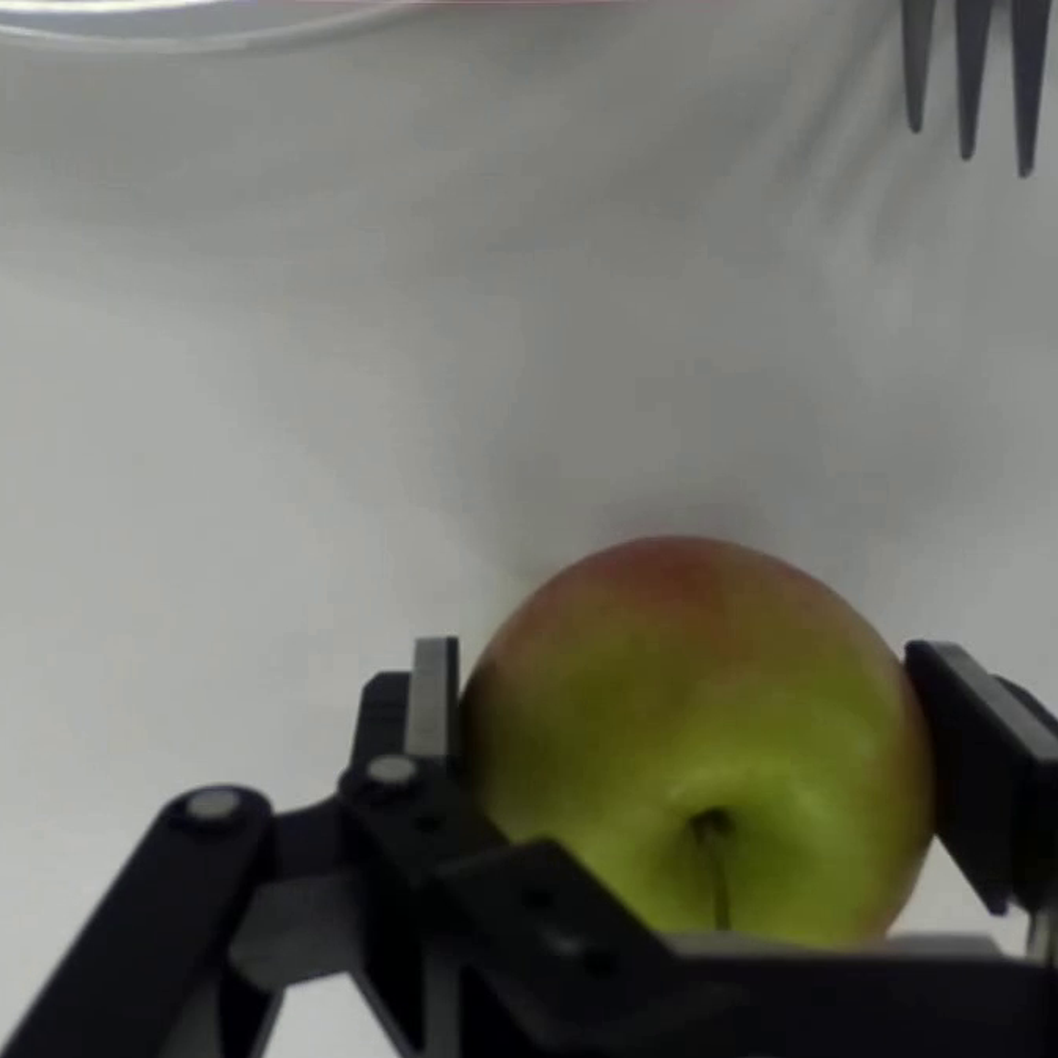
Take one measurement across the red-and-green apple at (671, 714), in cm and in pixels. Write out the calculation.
Physical size: about 6.4 cm
Opposite edges: (512, 614), (921, 871)
Size in the image = sqrt((921 - 512)^2 + (871 - 614)^2) = 483 px
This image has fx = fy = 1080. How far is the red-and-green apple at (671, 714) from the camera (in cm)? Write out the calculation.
Depth = focal length * physical size / size in the image = 1080 * 6.4 / 483 = 14.3 cm
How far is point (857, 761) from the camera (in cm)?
13.7
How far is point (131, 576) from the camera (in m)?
0.19
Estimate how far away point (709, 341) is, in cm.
18.0
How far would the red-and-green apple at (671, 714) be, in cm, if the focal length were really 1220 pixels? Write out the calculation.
Depth = focal length * physical size / size in the image = 1220 * 6.4 / 483 = 16.2 cm
